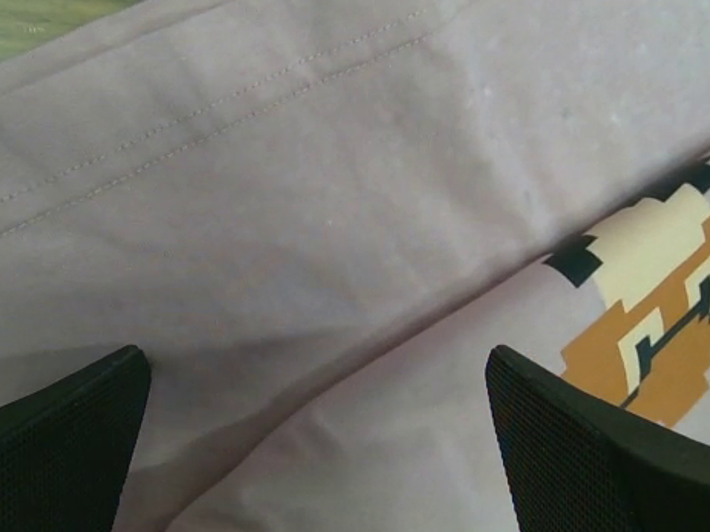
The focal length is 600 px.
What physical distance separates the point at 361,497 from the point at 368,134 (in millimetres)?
104

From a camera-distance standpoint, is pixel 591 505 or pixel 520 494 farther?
pixel 520 494

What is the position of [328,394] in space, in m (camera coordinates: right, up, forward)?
(-0.007, -0.037, 0.169)

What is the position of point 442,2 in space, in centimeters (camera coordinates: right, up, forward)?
(2.5, 7.4, 17.2)

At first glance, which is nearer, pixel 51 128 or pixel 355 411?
pixel 51 128

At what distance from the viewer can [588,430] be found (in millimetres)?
91

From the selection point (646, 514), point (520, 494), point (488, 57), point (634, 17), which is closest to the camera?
point (646, 514)

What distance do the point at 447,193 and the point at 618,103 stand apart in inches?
2.94

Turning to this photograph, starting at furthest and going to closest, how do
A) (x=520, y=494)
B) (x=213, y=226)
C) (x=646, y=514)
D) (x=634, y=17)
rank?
1. (x=634, y=17)
2. (x=213, y=226)
3. (x=520, y=494)
4. (x=646, y=514)

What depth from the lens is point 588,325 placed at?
0.628 feet

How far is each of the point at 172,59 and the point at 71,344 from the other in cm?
7.3

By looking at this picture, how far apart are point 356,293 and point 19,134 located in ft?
0.311

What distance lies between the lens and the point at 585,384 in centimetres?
19.3

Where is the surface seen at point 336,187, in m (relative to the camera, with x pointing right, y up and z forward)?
(-0.005, 0.022, 0.167)

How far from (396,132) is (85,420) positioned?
0.362 feet

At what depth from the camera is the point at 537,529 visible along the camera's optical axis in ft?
0.369

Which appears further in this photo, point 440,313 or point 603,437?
point 440,313

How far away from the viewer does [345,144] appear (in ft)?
0.545

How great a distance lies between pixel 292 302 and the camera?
16.7 centimetres

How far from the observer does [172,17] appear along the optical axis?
5.59 inches

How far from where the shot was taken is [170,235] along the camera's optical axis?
150mm

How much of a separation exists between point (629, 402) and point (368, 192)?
120 mm

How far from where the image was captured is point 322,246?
0.168 meters
